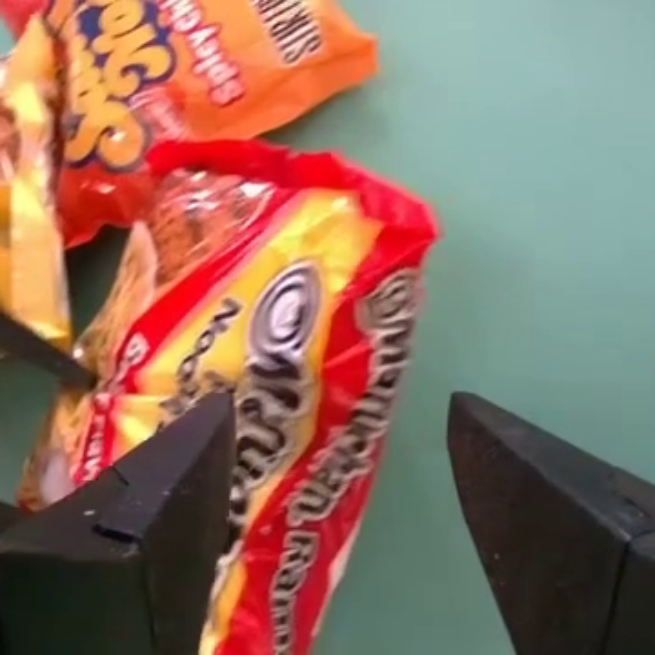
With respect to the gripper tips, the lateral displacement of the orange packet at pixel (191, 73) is 0.046 m to the left.
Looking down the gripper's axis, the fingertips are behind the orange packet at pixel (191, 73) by 0.112 m.
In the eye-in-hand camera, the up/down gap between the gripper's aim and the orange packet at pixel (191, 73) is 0.066 m up.
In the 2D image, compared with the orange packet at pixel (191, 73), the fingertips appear lower.
